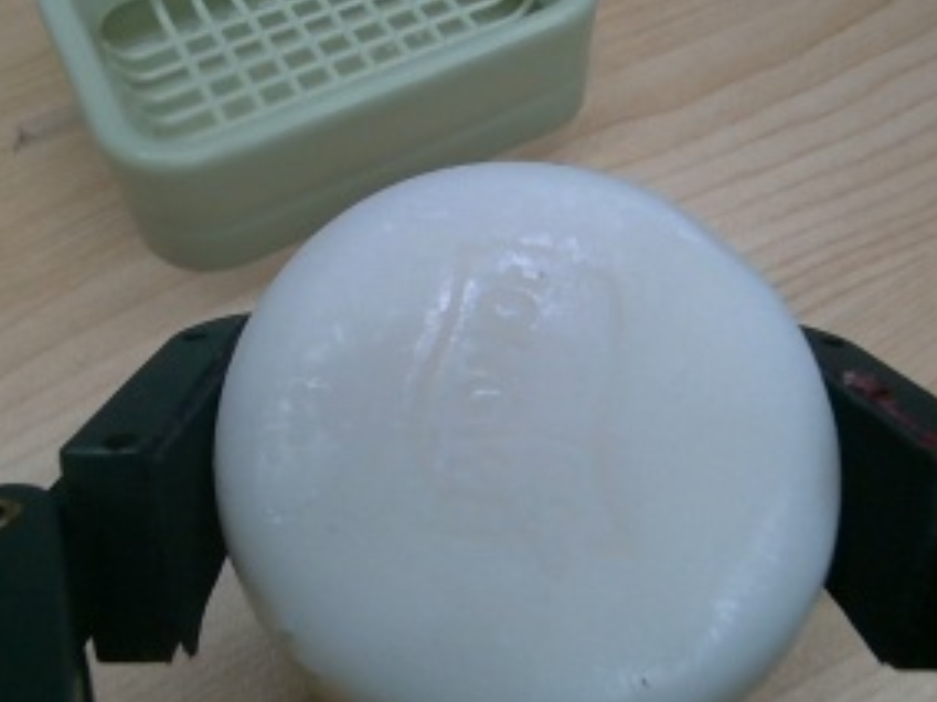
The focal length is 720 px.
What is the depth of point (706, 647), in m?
0.063
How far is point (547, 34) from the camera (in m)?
0.162
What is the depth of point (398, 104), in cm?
15.4
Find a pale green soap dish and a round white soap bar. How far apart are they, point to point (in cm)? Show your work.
Pale green soap dish: pixel (309, 61), depth: about 18.4 cm
Round white soap bar: pixel (531, 468), depth: about 6.9 cm
Difference across the image: about 9.1 cm
Depth difference = 18.4 - 6.9 = 11.5 cm
Distance = sqrt(difference across the image^2 + depth difference^2) = sqrt(9.1^2 + 11.5^2) = 14.7 cm
